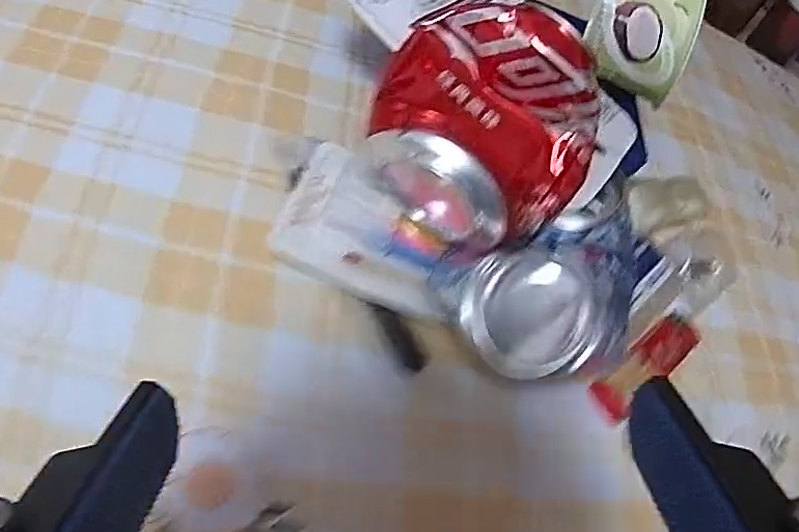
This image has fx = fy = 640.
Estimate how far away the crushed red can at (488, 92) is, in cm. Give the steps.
Physical size: about 9.8 cm
Endpoints: (412, 32), (588, 171)
Apparent size = sqrt((588 - 412)^2 + (171 - 32)^2) = 224 px
Depth = focal length * physical size / apparent size = 640 * 9.8 / 224 = 28.0 cm
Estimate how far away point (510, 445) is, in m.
0.248
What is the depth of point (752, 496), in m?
0.073
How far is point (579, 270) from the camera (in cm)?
24.1
